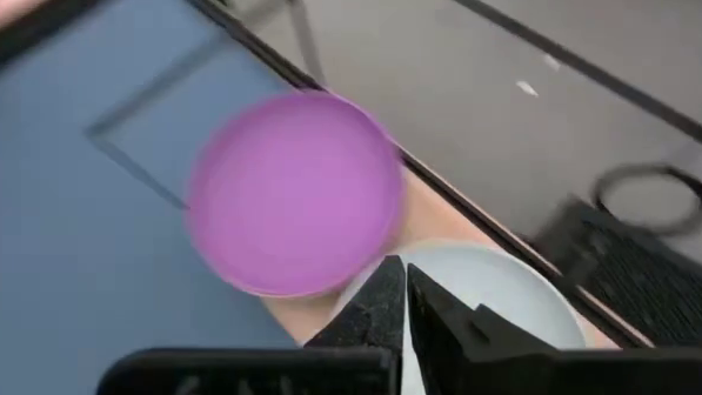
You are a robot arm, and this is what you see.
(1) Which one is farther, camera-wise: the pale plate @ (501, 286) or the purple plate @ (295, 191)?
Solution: the purple plate
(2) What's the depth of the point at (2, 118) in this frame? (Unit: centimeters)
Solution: approx. 54.6 cm
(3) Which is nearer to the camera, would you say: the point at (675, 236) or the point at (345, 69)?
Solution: the point at (675, 236)
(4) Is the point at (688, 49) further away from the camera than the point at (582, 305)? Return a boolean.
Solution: true
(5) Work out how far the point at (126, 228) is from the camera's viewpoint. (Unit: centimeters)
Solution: approx. 45.4 cm
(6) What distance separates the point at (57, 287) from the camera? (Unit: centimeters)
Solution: approx. 43.2 cm
